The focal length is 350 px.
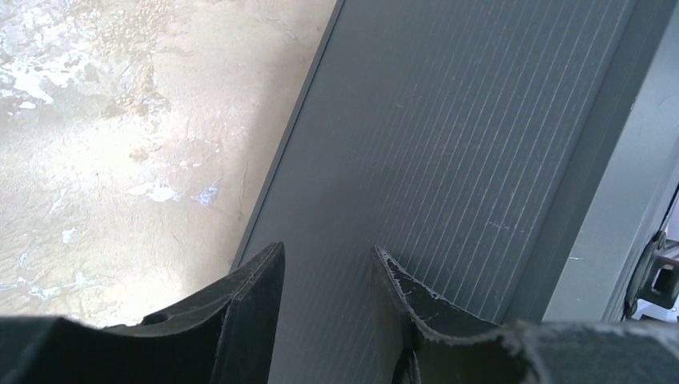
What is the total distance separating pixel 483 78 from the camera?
0.513 ft

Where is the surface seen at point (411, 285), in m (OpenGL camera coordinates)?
(0.019, -0.026, -0.096)

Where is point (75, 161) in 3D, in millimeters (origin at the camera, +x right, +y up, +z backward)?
(-206, 25, -263)

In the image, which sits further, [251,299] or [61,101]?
[61,101]

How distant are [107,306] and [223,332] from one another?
0.284 m

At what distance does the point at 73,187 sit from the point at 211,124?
0.378ft

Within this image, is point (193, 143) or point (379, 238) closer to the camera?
point (379, 238)

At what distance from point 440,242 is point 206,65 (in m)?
0.243

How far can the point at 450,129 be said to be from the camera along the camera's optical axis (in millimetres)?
162

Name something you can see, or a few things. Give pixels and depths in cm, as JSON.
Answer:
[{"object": "ribbed lid", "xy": [448, 144], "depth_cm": 16.1}]

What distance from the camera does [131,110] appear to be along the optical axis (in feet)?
0.890

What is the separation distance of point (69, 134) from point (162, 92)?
7.4cm

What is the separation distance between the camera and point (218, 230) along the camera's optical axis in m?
0.316

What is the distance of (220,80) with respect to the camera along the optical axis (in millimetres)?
293

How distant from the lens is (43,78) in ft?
0.807

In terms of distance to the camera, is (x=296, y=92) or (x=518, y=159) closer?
(x=518, y=159)

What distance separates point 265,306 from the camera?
114mm

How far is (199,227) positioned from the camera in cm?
30.9
